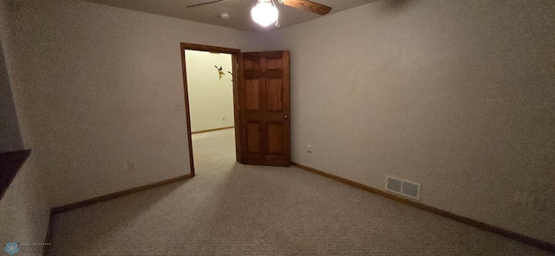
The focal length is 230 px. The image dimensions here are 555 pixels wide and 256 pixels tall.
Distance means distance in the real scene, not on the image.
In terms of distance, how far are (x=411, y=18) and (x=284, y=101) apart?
197cm

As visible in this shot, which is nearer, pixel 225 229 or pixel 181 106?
pixel 225 229

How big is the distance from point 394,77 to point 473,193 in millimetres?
1349

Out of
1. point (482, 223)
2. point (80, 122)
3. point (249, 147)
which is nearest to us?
point (482, 223)

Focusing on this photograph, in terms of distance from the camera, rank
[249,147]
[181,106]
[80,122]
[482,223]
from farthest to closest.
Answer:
[249,147]
[181,106]
[80,122]
[482,223]

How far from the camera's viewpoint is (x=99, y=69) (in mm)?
2549

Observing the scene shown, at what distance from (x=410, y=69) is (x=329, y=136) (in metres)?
1.33

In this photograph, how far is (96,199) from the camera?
8.74 feet

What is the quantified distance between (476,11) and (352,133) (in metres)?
1.66

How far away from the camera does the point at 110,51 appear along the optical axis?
260cm

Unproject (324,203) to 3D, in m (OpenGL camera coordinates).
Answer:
(0.54, -0.86, -2.60)

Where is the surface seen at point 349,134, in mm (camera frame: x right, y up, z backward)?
(970, -93, -3043)

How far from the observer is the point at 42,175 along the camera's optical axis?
2.34 m

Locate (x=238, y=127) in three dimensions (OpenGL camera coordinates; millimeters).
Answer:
(-700, 15, -4027)

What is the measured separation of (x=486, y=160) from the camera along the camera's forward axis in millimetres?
2012

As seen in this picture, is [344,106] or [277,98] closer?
[344,106]

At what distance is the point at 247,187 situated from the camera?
3.09 meters

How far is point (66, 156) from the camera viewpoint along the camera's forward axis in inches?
96.7

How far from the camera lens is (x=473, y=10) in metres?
1.95

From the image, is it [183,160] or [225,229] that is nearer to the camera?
[225,229]

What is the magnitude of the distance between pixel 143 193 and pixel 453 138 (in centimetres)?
357

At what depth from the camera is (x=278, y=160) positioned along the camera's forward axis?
3.87 metres

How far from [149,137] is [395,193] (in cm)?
315
